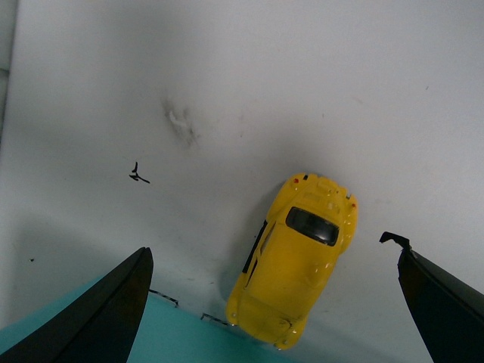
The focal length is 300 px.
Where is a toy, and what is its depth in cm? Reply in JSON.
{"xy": [308, 230], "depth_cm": 14.6}
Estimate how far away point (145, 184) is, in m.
0.200
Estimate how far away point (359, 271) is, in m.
0.181
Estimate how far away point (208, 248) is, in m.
0.200
